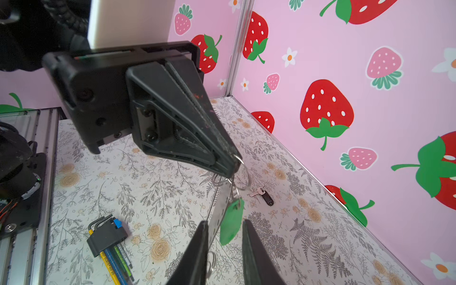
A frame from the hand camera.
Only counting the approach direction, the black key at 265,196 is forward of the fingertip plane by 11.7 inches.
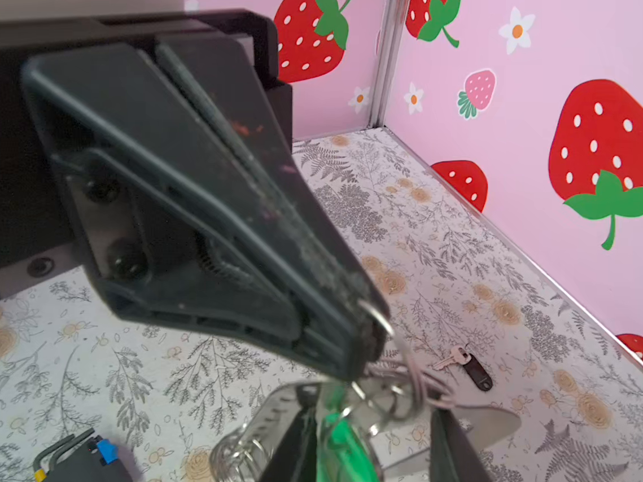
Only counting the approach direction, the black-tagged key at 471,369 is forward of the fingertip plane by 10.9 inches.
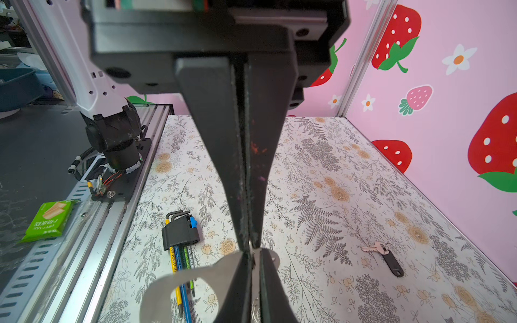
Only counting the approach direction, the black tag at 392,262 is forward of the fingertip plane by 6.3 inches.
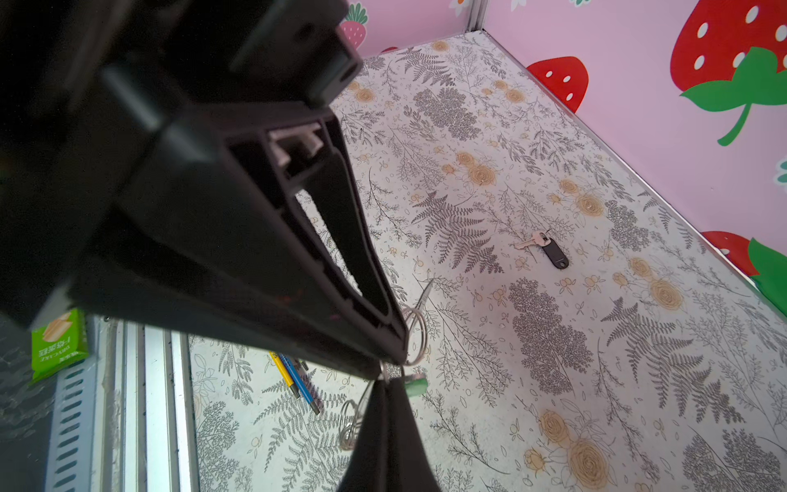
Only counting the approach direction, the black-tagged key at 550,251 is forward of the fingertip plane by 11.1 inches.
